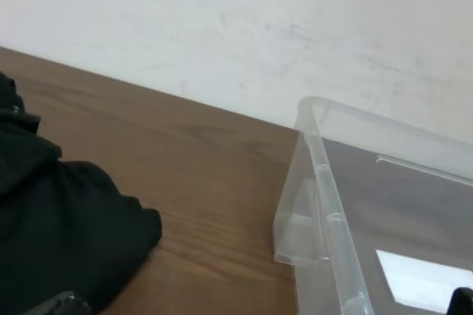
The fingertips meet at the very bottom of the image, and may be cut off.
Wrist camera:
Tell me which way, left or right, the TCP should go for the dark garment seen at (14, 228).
left
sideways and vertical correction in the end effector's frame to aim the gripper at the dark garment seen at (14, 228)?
left by 0.157 meters, down by 0.065 meters
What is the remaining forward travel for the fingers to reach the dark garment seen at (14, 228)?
0.132 meters
